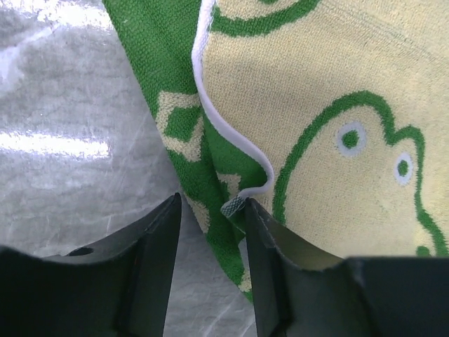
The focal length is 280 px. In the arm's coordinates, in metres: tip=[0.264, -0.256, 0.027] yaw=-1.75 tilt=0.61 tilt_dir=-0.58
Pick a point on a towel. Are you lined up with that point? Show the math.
Towel: at (304, 107)
Going straight down, the gripper lands at: (212, 201)
Gap right in the picture ~ 0.049 m
Gap up in the picture ~ 0.050 m
Picture right, in the arm's axes = (cos(yaw), sin(yaw)) = (cos(-1.75), sin(-1.75)) = (-0.178, -0.984)
Picture up, in the arm's axes = (-sin(yaw), cos(yaw)) = (0.984, -0.178)
Move = gap right * picture right + gap up * picture up = 0.049 * (-0.178, -0.984) + 0.050 * (0.984, -0.178) = (0.040, -0.057) m
New position = tip + move = (0.264, -0.256) + (0.040, -0.057) = (0.304, -0.313) m
Length of the move = sqrt(0.040**2 + (-0.057)**2) = 0.070 m
Lined up (within 0.02 m)? 0.070 >= 0.02, so no
